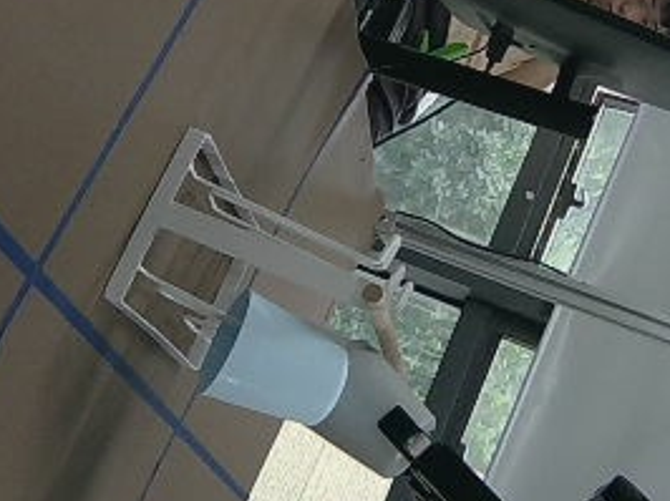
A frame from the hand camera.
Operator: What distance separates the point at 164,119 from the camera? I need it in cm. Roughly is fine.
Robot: approx. 77cm
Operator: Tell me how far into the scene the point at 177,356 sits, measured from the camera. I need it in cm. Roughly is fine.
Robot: approx. 96cm
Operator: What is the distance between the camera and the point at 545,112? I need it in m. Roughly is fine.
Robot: approx. 1.28m
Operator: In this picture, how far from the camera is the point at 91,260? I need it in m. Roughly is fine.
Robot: approx. 0.75m
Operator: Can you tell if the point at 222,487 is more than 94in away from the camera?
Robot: no
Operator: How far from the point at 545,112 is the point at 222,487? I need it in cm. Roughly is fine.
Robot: approx. 54cm
